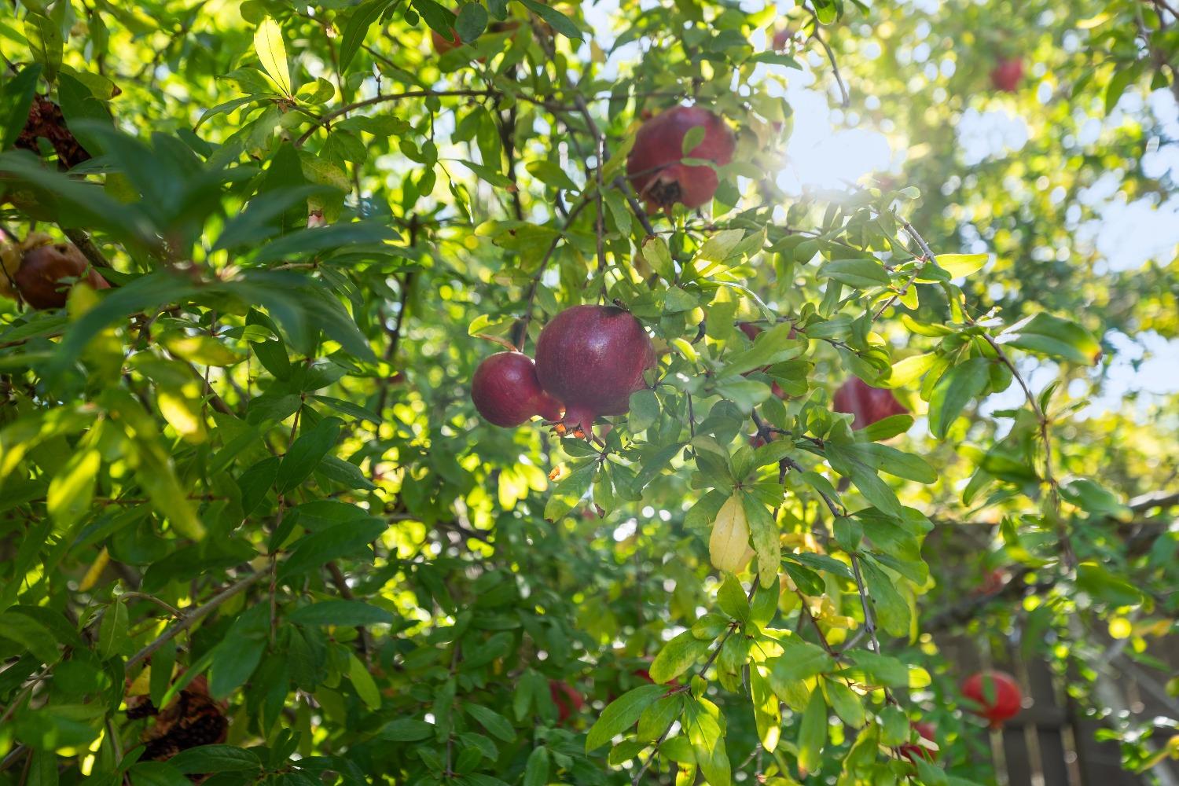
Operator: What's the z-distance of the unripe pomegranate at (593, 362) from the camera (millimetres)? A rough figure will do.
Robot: 623 mm
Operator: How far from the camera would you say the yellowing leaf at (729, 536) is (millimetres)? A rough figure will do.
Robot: 561 mm
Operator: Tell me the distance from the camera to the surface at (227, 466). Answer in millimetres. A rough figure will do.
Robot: 559 mm
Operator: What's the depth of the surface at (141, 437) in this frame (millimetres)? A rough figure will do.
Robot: 411 mm
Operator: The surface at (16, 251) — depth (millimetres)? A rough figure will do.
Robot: 781 mm
